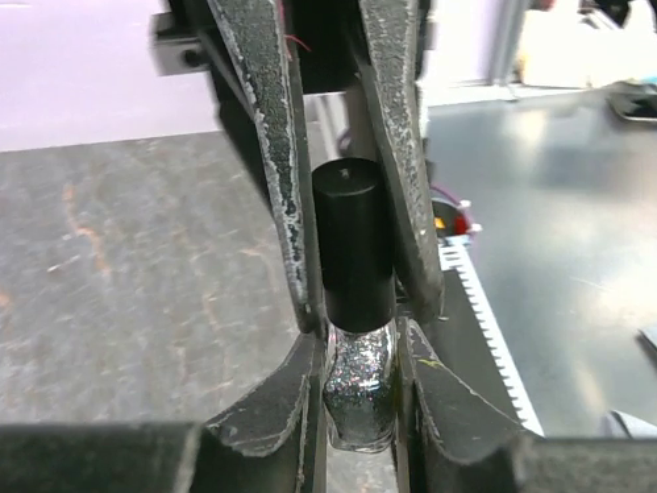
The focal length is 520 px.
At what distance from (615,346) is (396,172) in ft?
1.59

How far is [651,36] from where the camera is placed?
775mm

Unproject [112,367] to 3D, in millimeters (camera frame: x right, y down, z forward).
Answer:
(-203, 115, 501)

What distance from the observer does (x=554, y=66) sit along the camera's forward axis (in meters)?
0.79

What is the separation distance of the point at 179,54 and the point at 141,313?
0.44 m

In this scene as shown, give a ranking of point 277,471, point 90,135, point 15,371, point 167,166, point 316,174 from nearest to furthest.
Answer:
point 277,471
point 316,174
point 15,371
point 167,166
point 90,135

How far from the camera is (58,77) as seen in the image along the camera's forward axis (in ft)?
2.39

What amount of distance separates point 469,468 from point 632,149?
785 millimetres

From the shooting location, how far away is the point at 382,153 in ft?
0.33

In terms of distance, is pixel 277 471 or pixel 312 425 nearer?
pixel 277 471

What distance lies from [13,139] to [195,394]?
0.52m

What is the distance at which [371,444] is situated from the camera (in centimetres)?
11.7

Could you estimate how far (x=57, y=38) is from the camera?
69.5cm

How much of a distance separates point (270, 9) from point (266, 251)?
0.50m

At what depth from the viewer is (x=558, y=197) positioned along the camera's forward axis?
0.63m

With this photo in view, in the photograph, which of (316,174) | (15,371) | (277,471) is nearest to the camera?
(277,471)

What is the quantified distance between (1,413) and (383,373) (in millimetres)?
487

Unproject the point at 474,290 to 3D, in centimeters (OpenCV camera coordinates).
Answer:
(15.6, 4.7, 53.9)

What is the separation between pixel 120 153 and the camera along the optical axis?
73.1cm

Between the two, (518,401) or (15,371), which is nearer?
(518,401)

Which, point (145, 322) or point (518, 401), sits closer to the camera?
point (518, 401)

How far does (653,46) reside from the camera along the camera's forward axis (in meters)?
0.78

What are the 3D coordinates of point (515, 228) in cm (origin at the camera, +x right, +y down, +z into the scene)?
(22.3, -2.1, 60.0)
